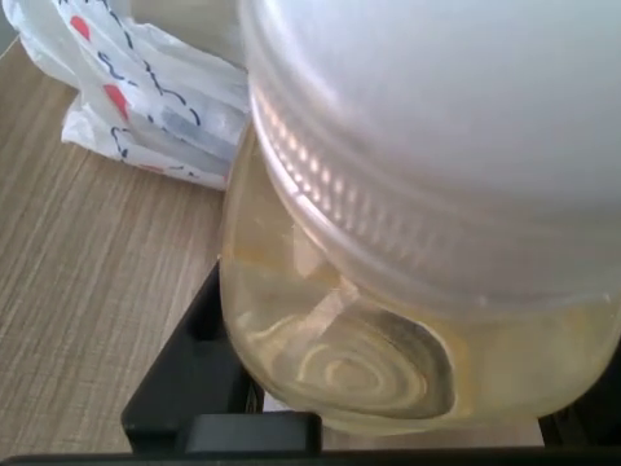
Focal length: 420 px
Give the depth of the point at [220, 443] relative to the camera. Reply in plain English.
Approximately 2.6 inches.
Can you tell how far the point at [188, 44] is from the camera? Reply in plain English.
Around 8.3 inches.
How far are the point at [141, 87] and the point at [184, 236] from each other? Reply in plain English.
Somewhere around 3.2 inches.
